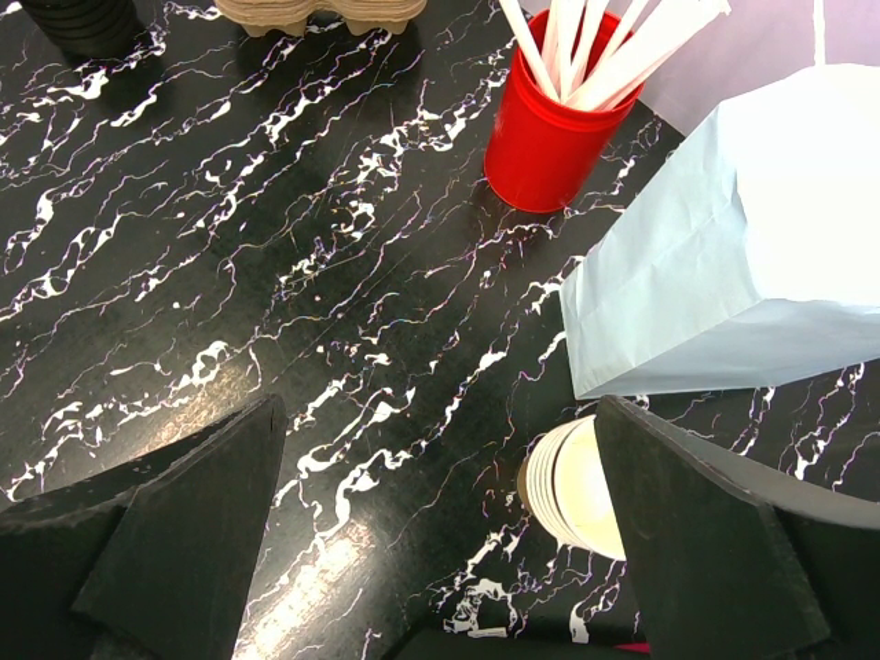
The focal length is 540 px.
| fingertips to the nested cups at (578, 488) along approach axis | 5.7cm |
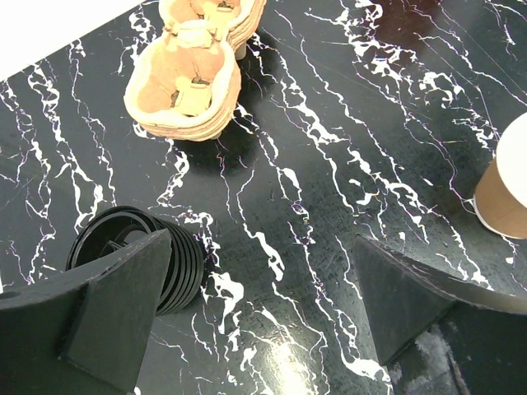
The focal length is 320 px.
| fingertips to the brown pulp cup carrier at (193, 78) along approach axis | 25.2cm |
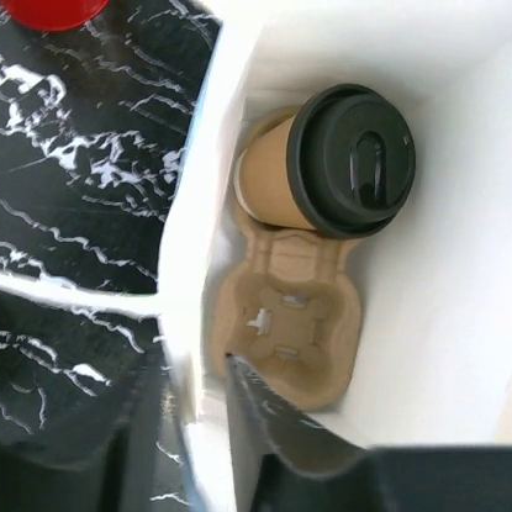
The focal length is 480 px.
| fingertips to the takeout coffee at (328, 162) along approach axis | 14.4cm |
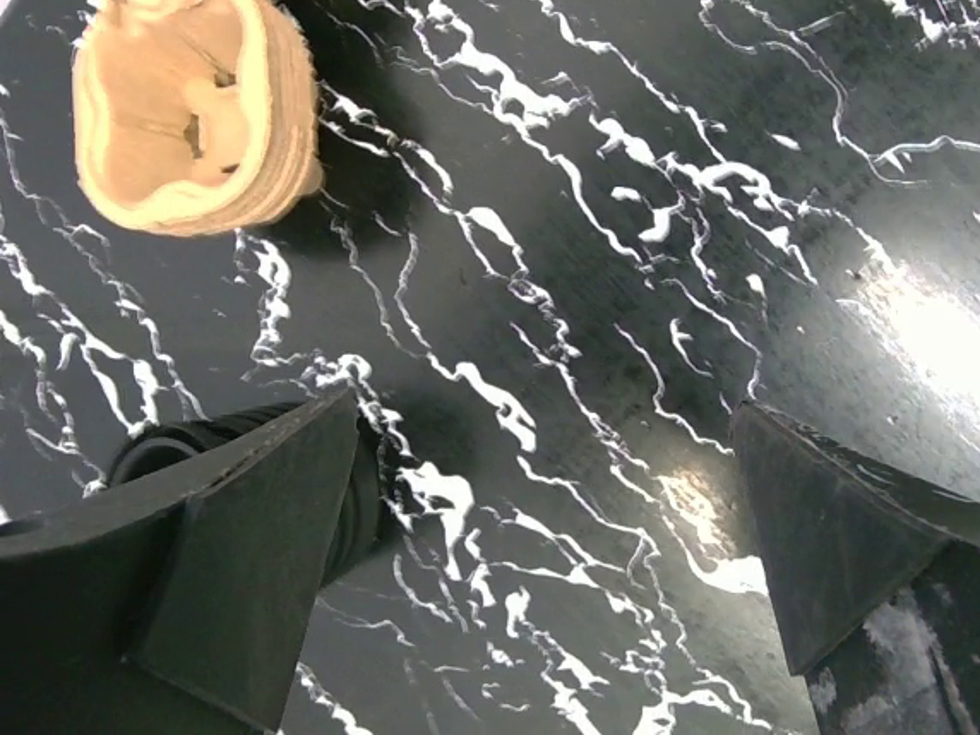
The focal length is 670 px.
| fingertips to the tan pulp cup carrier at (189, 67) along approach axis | 22.0cm |
